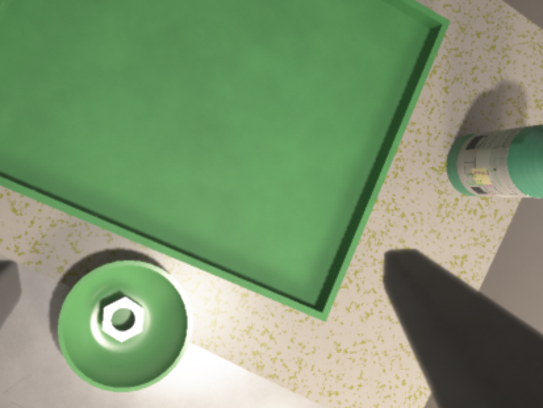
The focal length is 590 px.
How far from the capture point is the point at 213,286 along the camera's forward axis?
16.85 inches

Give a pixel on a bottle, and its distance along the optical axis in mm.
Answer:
[527, 162], 397 mm

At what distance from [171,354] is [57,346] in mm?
78

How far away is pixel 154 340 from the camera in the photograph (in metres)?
0.411

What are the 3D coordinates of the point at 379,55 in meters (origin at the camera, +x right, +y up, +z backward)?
(0.083, 0.114, -0.459)

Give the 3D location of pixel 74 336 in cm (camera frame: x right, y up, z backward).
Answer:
(-13.1, -8.8, -38.9)

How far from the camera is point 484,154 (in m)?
0.436

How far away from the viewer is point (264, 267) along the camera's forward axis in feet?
1.430

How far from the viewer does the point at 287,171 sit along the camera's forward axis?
439 millimetres

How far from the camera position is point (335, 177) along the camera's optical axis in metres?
0.451

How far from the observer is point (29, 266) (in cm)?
39.0

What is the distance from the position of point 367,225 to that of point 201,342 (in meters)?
0.155

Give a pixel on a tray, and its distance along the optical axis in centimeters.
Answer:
(191, 76), 41.6 centimeters

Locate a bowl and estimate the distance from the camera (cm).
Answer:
(137, 350), 40.9 cm

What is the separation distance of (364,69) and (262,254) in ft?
0.532

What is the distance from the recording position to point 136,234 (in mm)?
392
